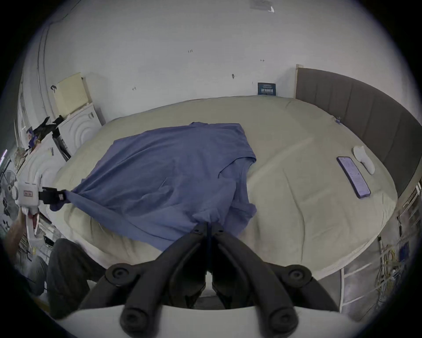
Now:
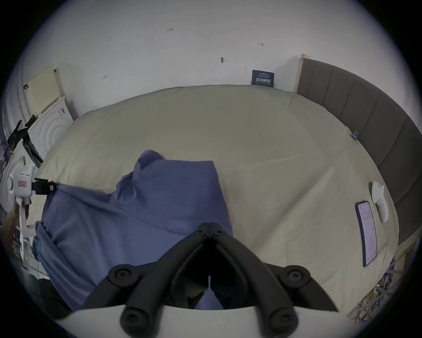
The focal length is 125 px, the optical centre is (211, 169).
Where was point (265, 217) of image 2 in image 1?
[267, 154]
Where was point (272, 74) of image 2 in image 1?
[274, 84]
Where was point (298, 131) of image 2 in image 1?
[289, 120]
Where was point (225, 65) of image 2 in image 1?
[235, 80]
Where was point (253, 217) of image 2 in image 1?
[261, 154]
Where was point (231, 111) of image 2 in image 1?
[243, 112]
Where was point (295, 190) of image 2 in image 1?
[284, 145]
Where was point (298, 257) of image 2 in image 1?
[291, 172]
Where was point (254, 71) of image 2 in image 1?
[259, 84]
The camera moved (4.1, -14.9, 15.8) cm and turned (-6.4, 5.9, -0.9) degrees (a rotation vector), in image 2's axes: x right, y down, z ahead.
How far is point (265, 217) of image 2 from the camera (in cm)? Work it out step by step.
In image 1: (267, 154)
Lens distortion: too large to triangulate
Depth by eye ≈ 17.1 cm
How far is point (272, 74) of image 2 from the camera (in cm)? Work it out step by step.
In image 1: (274, 84)
Lens distortion: too large to triangulate
Depth by eye ≈ 68.3 cm
